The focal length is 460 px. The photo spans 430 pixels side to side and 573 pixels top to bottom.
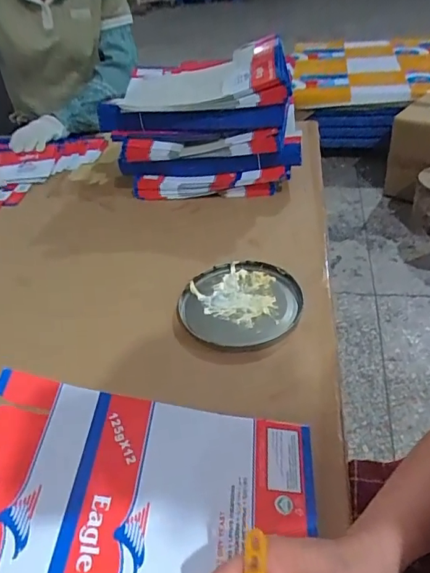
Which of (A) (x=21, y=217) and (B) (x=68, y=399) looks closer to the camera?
(B) (x=68, y=399)

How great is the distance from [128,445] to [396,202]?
1.900m

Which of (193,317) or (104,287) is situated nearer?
(193,317)

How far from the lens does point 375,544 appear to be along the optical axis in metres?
0.305

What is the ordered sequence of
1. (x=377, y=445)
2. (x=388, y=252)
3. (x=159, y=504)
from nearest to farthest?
(x=159, y=504)
(x=377, y=445)
(x=388, y=252)

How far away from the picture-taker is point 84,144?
1033mm

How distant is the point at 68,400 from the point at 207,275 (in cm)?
32.0

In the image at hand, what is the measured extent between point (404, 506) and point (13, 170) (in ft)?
3.033

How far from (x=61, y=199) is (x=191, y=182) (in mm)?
259

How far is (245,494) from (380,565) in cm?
12.5

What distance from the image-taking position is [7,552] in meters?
0.334

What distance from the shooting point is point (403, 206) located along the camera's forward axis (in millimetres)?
1992

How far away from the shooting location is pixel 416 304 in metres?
1.610

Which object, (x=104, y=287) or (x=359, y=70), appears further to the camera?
(x=359, y=70)

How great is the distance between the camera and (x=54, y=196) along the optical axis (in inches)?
35.09

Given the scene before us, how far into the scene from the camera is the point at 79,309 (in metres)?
0.929

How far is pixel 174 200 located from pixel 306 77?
1730mm

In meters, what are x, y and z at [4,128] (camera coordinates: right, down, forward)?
(-0.559, -0.421, 1.212)

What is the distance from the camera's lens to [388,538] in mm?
311

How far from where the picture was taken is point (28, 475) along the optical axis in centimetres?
37.0

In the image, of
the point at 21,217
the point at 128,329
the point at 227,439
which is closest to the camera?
the point at 227,439

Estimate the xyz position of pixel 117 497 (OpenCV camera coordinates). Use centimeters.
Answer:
(-8.1, 17.4, 37.6)

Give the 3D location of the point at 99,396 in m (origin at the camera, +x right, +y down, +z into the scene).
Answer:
(-0.107, 0.103, 0.425)
